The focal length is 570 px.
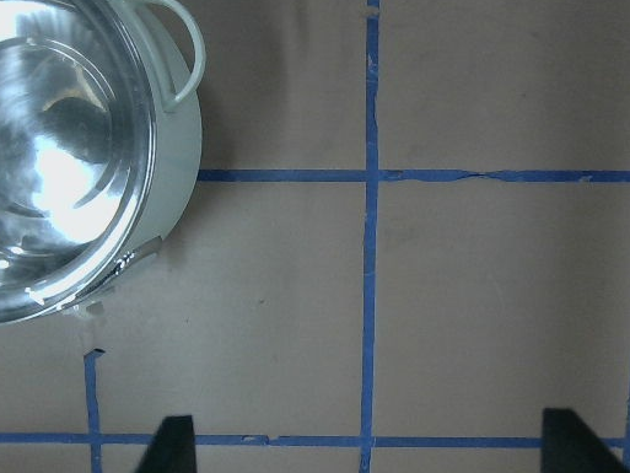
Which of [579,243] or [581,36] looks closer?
[581,36]

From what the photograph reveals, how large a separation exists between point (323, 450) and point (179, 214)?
0.833ft

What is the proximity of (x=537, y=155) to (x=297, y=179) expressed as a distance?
0.199 m

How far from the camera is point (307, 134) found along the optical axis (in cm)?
46.9

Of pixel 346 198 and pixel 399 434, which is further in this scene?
pixel 399 434

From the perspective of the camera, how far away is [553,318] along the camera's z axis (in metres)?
0.494

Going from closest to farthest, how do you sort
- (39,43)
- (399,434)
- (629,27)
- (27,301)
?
(27,301)
(39,43)
(629,27)
(399,434)

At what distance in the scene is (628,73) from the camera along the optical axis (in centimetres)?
45.4

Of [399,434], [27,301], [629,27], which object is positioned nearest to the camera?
[27,301]

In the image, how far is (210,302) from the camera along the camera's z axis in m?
0.499

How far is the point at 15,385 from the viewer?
1.696 ft

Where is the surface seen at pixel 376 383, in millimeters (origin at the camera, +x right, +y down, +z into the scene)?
(54, 130, 509)

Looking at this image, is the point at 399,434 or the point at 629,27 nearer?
the point at 629,27

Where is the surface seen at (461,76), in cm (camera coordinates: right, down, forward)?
(11.8, -12.9, 45.8)

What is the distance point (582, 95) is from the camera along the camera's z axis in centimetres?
45.8

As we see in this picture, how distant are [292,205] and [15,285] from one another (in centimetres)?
21.3

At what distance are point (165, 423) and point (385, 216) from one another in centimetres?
36.0

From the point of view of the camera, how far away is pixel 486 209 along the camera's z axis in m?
0.478

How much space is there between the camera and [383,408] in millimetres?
513

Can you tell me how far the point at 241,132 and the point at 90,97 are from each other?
11.7 cm

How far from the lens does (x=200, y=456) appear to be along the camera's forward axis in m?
0.526

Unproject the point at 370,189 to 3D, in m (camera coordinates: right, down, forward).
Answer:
(0.046, -0.039, 0.477)

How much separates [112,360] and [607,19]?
19.84 inches
